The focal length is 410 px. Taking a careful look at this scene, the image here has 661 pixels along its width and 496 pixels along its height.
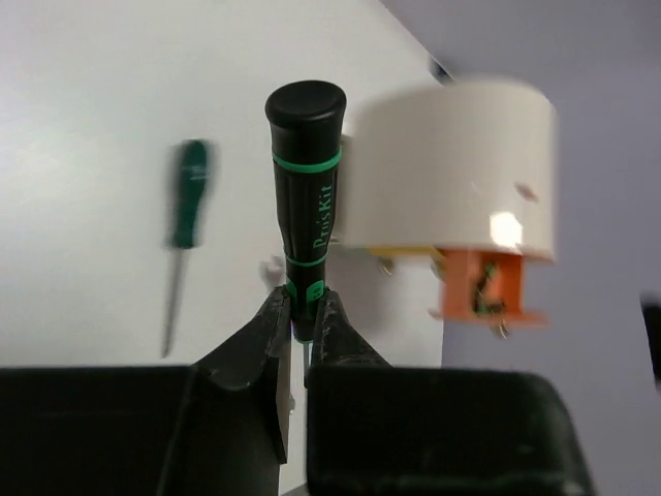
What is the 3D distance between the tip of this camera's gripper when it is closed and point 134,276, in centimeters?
25.0

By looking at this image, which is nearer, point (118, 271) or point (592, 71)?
point (118, 271)

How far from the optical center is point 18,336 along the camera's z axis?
283mm

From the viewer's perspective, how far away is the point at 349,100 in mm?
570

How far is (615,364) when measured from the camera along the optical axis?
69.6cm

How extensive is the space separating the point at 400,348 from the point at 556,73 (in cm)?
61.1

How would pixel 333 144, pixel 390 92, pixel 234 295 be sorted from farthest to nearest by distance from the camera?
1. pixel 390 92
2. pixel 234 295
3. pixel 333 144

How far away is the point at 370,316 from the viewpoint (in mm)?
615

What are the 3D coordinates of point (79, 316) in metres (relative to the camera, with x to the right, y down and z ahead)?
(-0.189, 0.050, 0.312)

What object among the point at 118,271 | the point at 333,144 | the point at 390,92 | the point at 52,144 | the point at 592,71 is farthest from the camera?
the point at 592,71

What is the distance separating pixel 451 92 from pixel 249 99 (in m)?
0.21

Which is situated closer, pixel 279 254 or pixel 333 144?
pixel 333 144

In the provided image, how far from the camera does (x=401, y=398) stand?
1.27 inches

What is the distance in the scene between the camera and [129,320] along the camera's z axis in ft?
1.12

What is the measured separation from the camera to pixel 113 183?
13.00 inches

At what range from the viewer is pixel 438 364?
2.642 ft

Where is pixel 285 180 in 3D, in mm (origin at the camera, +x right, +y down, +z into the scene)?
(-9, -17, 94)

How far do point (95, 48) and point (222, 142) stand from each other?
13.1cm

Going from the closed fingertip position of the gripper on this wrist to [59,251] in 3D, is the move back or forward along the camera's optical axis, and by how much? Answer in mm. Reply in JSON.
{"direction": "forward", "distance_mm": 152}

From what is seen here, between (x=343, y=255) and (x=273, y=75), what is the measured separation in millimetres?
245

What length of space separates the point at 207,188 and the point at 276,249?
0.362 ft

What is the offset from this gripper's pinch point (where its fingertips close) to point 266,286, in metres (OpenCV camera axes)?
(-0.057, 0.022, 0.308)

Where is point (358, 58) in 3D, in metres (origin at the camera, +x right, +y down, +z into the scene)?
(0.052, -0.280, 0.584)

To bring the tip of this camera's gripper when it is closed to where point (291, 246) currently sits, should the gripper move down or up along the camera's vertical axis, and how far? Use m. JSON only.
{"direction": "up", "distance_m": 0.018}

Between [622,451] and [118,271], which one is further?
[622,451]

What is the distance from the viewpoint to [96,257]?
12.65 inches

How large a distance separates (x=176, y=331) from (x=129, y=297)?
0.183 feet
